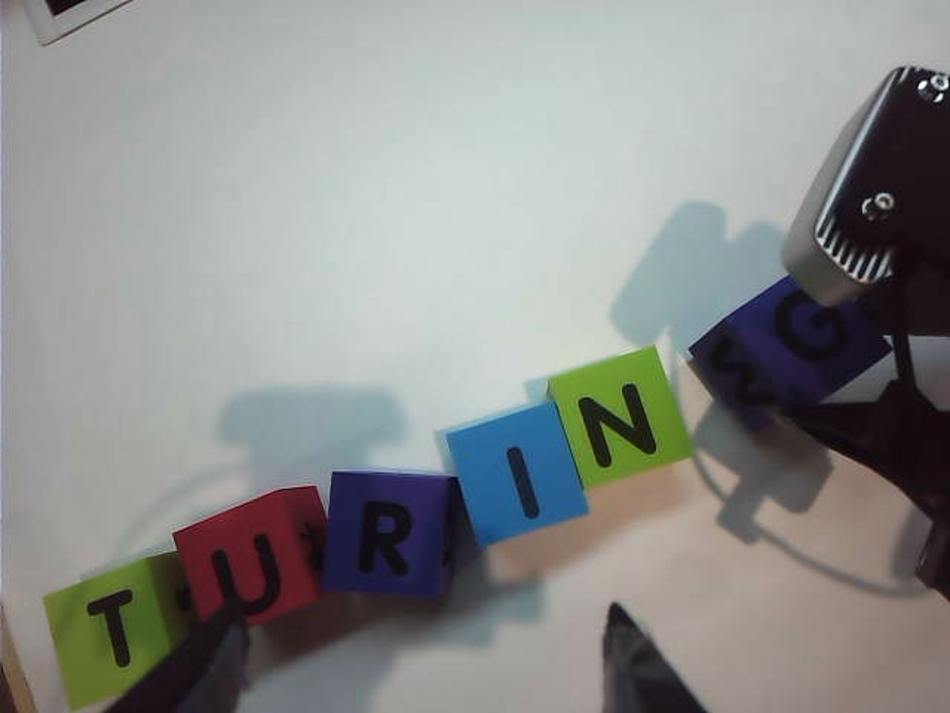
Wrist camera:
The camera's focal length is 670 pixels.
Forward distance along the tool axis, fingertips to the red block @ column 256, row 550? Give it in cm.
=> 13.2 centimeters more.
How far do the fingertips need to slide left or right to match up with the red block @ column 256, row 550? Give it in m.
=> Looks like 0.084 meters left.
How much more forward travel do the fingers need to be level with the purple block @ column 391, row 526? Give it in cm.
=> 15.3 centimeters from the fingertips.
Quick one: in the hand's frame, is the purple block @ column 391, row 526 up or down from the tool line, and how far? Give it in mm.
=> The gripper should go 124 millimeters down.
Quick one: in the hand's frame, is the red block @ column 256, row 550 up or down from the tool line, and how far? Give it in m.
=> Shift 0.117 meters down.
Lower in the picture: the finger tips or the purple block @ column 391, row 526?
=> In the picture, the finger tips appear lower than the purple block @ column 391, row 526.
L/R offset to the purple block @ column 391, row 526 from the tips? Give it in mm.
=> It's 34 millimeters left.
